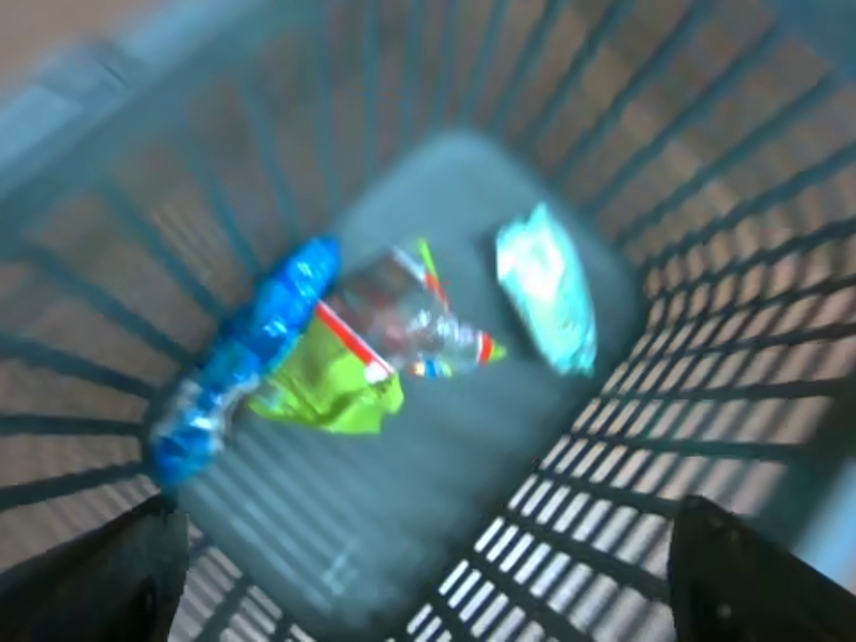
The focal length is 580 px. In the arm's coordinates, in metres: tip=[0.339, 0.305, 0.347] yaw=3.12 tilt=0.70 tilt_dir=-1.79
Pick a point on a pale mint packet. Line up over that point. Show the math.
Pale mint packet: pixel (543, 279)
Spot straight below the gripper: (339, 472)
Error right in the picture ~ 0.139 m
Error up in the picture ~ 0.139 m
Picture right, in the arm's axes = (cos(yaw), sin(yaw)) = (cos(3.12), sin(3.12)) = (-1.000, 0.022)
Picture up, in the arm's axes = (-sin(yaw), cos(yaw)) = (-0.022, -1.000)
Move = error right * picture right + error up * picture up = 0.139 * (-1.000, 0.022) + 0.139 * (-0.022, -1.000) = (-0.142, -0.136) m
Goal = tip + move = (0.339, 0.305) + (-0.142, -0.136) = (0.197, 0.169) m
Distance to move = sqrt((-0.142)**2 + (-0.136)**2) = 0.197 m
Lined up before the move (within 0.02 m)? 0.197 >= 0.02, so no
